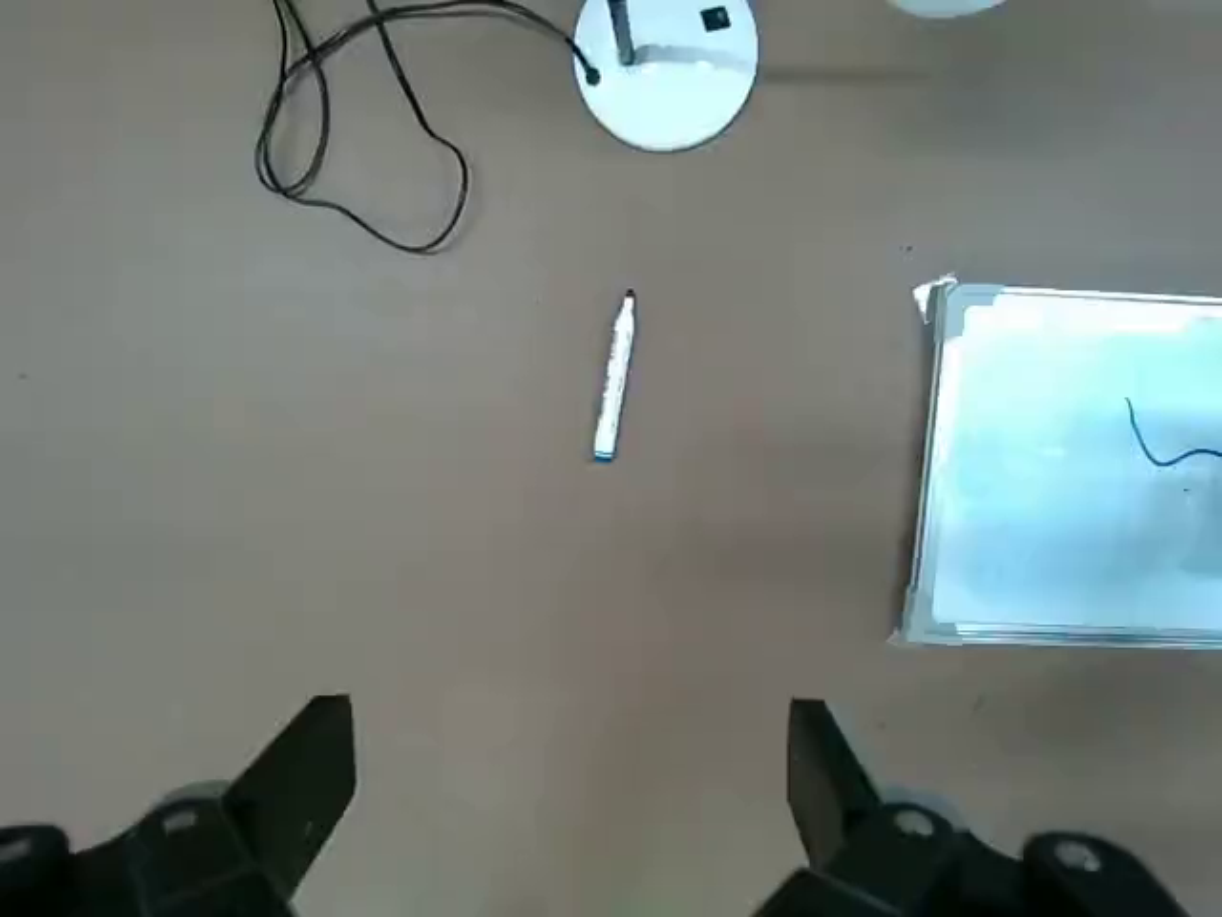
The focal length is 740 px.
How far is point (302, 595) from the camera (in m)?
0.62
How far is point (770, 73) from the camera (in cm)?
56.3
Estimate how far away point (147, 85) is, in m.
0.56
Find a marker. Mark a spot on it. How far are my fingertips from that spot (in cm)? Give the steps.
Where the fingertips would meet: at (575, 709), depth: about 15.6 cm
Marker: at (625, 323), depth: about 58.3 cm
Forward = object depth - fingertip depth = 58.3 - 15.6 = 42.7 cm
Right of the fingertips: about 1.7 cm
Down from the fingertips: about -16.5 cm
Straight-line distance = sqrt(forward^2 + right^2 + down^2) = sqrt(42.7^2 + 1.7^2 + (-16.5)^2) = 45.8 cm
